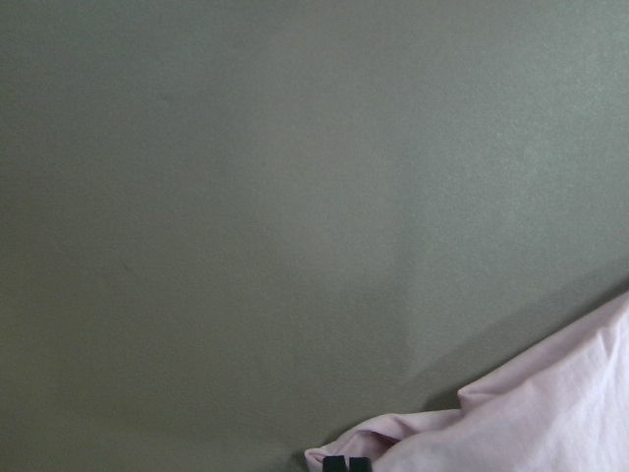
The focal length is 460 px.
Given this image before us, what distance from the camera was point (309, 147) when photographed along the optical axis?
18.3 centimetres

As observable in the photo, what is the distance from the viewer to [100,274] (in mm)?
169

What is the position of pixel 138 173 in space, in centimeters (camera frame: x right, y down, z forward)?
(-6.7, -2.5, 17.4)

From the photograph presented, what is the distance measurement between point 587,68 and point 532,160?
51mm

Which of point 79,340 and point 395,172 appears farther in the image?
point 395,172

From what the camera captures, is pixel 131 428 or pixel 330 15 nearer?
pixel 131 428

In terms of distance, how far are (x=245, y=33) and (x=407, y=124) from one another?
2.97 inches

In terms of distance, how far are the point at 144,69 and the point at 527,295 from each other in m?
0.177

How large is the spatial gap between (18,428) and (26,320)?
38 millimetres

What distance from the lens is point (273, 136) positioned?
7.15 inches

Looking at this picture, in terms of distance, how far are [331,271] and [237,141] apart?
6.3 cm

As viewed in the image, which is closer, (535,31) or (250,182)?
(250,182)

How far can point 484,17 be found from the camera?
0.650 ft

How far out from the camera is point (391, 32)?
0.630ft

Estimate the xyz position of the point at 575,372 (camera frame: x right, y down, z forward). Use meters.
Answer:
(0.104, 0.053, 0.181)

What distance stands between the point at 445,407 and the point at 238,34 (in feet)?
0.555

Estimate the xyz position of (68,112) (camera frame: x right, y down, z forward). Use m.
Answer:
(-0.094, -0.048, 0.174)

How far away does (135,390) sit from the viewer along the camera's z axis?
16.6 cm

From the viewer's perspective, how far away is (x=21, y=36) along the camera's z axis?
0.175 metres

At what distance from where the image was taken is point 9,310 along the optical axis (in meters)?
0.164

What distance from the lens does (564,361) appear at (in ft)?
0.594
